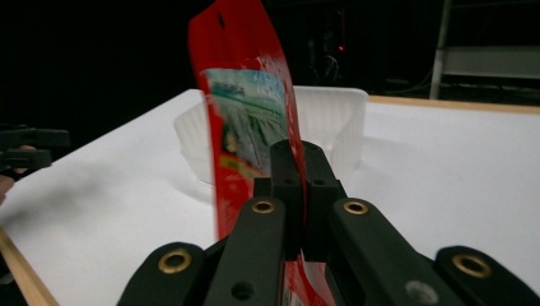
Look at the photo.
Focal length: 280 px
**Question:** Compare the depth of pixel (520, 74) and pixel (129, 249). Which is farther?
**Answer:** pixel (520, 74)

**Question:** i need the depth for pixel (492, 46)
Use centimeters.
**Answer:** roughly 135.5 centimeters

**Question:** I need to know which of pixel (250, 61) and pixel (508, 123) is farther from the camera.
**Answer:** pixel (508, 123)

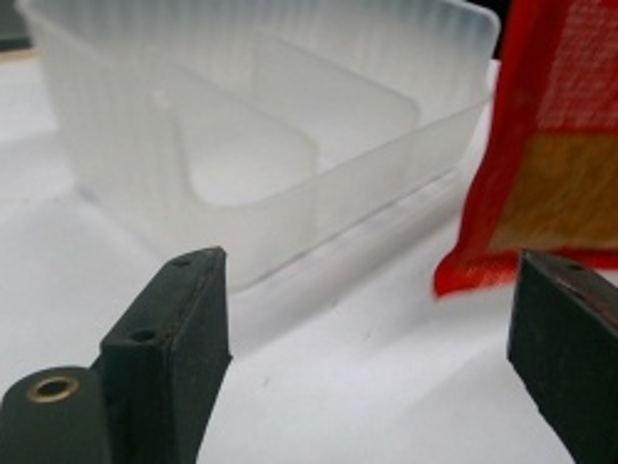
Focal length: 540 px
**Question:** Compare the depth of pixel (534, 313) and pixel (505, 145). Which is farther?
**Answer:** pixel (505, 145)

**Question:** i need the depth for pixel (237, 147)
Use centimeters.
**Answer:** roughly 26.9 centimeters

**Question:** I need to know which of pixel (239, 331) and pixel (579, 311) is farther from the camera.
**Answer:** pixel (239, 331)

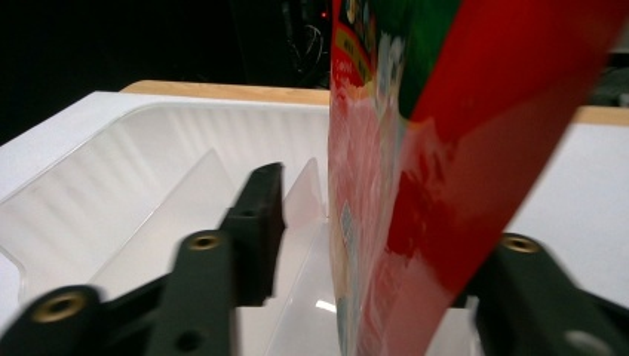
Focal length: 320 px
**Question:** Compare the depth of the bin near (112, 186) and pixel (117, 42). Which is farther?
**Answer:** pixel (117, 42)

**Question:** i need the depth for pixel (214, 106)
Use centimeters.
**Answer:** roughly 22.1 centimeters

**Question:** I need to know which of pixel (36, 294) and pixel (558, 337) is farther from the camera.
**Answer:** pixel (36, 294)

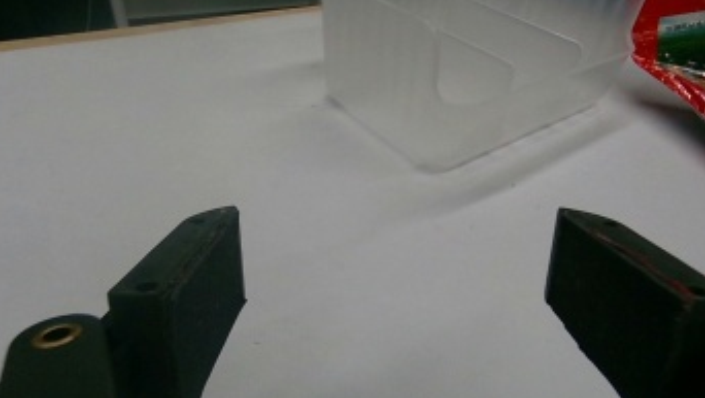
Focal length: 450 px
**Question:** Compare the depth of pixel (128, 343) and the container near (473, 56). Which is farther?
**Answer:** the container near (473, 56)

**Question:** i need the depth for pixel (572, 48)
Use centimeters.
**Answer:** roughly 31.2 centimeters

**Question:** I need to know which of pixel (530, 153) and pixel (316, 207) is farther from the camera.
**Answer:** pixel (530, 153)

